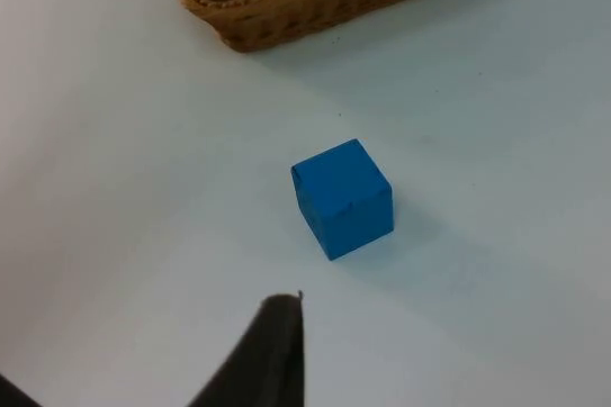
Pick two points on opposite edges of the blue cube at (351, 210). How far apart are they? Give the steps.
Physical size ≈ 6.7 cm
Endpoints: (323, 152), (367, 243)
Apparent size = sqrt((367 - 323)^2 + (243 - 152)^2) = 101 px
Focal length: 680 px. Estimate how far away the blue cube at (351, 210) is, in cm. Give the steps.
Distance from the camera = focal length * physical size / apparent size = 680 * 6.7 / 101 = 45.1 cm
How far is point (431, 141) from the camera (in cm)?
51.2
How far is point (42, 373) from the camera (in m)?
0.418
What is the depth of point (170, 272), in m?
0.457
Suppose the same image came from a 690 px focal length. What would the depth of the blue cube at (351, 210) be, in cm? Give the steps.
Distance from the camera = focal length * physical size / apparent size = 690 * 6.7 / 101 = 45.8 cm
